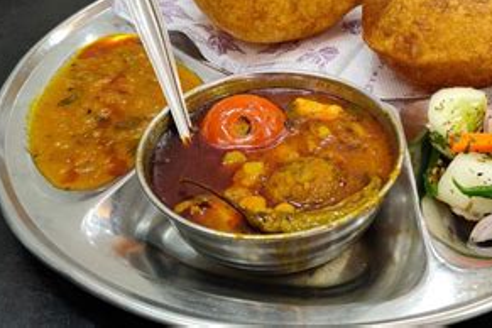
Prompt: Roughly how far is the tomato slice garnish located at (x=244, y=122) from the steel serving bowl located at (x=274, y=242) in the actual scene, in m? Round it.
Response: around 0.08 metres

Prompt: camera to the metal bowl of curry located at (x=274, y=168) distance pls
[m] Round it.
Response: around 0.51 metres

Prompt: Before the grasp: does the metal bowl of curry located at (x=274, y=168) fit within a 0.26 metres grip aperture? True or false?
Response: true

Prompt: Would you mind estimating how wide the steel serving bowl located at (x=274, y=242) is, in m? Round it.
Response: around 0.11 metres

